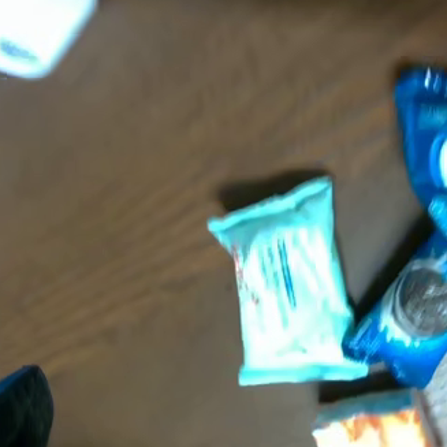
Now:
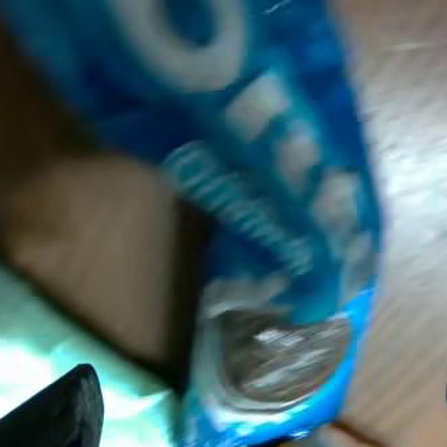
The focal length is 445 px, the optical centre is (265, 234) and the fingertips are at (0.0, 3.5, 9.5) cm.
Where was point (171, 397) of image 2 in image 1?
[352, 318]
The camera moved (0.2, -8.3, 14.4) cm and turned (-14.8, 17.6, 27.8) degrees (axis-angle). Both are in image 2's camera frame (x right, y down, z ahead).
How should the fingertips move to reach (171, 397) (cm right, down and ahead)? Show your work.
Same point in image 1: (352, 318)
Lens distortion: small
Without the rotation = (352, 318) rotated by (14.8, -17.6, -27.8) degrees = (219, 189)
Parallax in y = 189 - 397 = -208 px
Pixels from centre = 189 - 234 = -45 px
Depth = (focal length * move down - pixels from centre * move ahead) / parallax = (445 * (-8.3) - (-45) * 14.4) / (-208) = (-3693.5 - (-648)) / (-208) = -3045.5 / (-208) = 14.6 cm
Right of the camera = (x - centre x) * depth / focal length = (171 - 265) * 14.6 / 445 = -3.1 cm
Down from the camera = (y - centre y) * depth / focal length = (397 - 234) * 14.6 / 445 = 5.3 cm
Offset = (right, down, depth) - fingertips = (-3.1, 5.3, 14.6) - (0.0, 3.5, 9.5) = (-3.1, 1.8, 5.1) cm
Is that point where the fingertips would close? no
